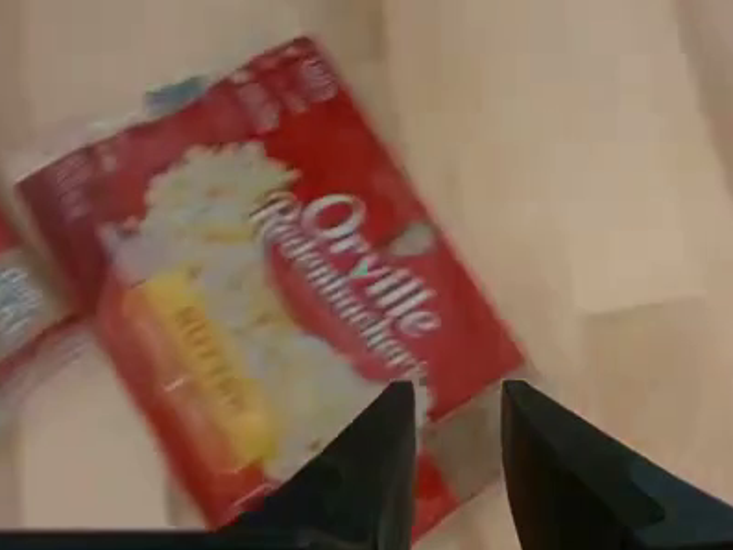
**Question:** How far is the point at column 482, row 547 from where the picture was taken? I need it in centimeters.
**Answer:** I'd say 17.6 centimeters.

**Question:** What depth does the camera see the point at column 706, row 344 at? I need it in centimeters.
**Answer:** Maybe 19.1 centimeters.

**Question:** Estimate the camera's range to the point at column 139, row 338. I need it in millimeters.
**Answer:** It's 176 millimeters away.

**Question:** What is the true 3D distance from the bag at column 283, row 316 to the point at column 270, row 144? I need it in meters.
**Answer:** 0.055 meters or so.

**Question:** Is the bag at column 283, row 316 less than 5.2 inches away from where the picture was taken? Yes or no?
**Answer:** no

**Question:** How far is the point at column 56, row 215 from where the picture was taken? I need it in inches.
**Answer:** Roughly 7.3 inches.

